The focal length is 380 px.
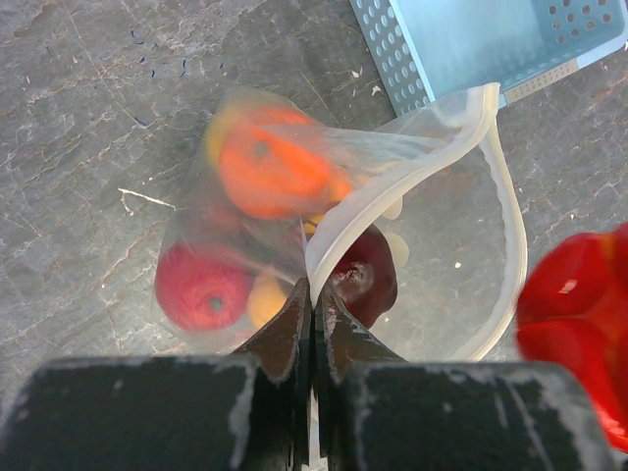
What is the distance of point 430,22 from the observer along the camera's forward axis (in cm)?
37.8

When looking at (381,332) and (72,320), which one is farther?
(381,332)

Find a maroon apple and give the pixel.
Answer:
[368,275]

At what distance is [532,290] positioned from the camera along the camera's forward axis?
11.6 centimetres

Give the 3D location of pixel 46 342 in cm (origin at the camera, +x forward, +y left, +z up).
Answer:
(33.0, 23.8, -9.4)

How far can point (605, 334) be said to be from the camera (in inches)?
3.80

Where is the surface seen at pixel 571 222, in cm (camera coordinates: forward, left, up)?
(44.5, -29.5, 1.5)

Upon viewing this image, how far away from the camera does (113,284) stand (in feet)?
1.108

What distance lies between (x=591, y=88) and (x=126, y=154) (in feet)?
1.635

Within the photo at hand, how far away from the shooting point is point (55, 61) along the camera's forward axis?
0.311 m

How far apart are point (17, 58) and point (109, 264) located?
180 millimetres

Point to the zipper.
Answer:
[512,235]

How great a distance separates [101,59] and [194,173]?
0.390ft

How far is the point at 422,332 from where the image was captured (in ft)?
1.357

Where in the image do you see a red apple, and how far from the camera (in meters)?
(201, 294), 0.293 meters

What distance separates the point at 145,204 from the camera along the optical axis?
33.7cm

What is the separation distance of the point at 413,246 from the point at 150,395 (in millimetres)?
386

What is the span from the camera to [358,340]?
8.6 centimetres

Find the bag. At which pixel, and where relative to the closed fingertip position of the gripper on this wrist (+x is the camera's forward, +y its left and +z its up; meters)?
(442,245), offset (0.259, -0.132, 0.007)

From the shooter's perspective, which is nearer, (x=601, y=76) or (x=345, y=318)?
(x=345, y=318)

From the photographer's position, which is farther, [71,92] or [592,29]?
[592,29]
